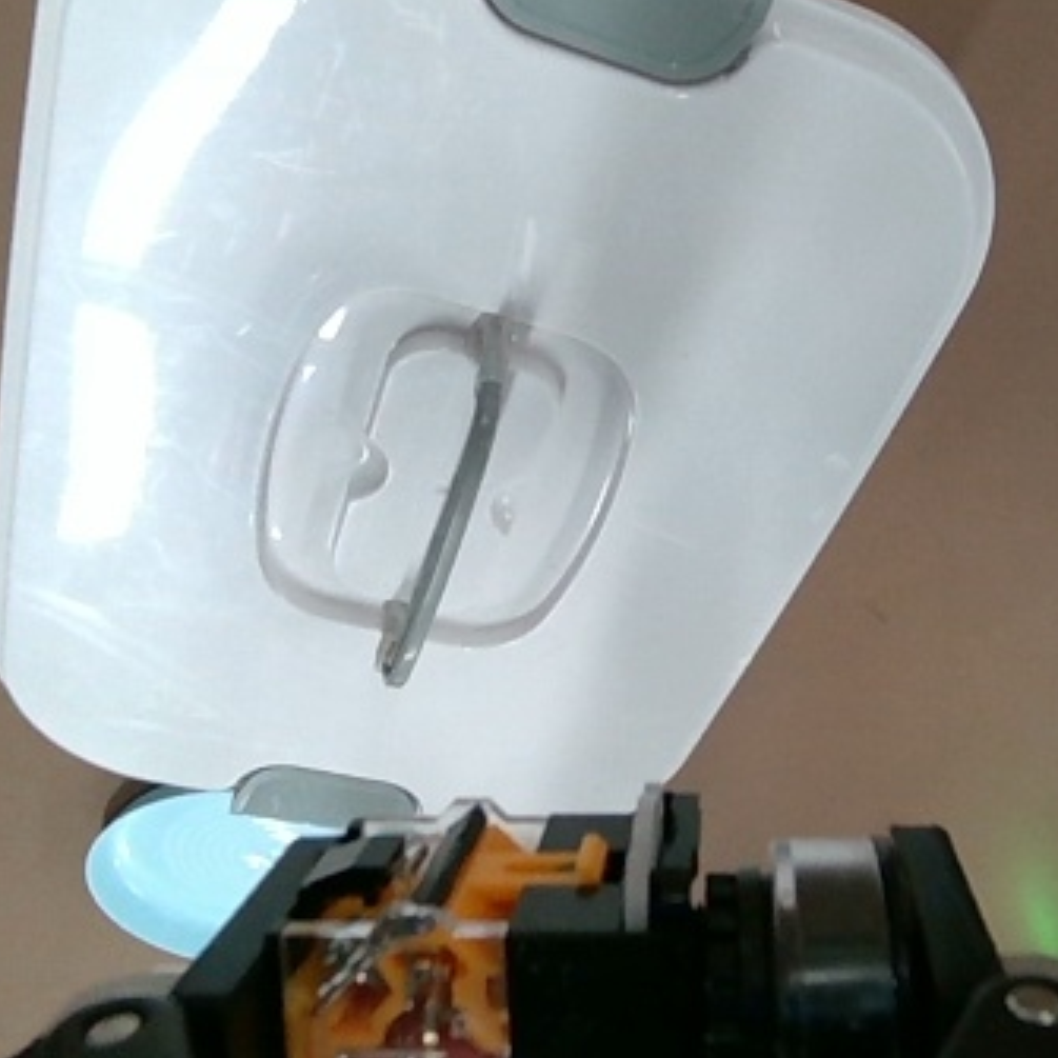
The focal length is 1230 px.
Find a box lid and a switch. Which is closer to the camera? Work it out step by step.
Box lid: pixel (468, 238), depth: about 30.4 cm
Switch: pixel (506, 971), depth: about 12.3 cm
Depths: 12.3 < 30.4
Answer: switch
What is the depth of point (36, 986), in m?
0.78
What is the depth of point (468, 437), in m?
0.33
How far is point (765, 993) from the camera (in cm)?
12.6
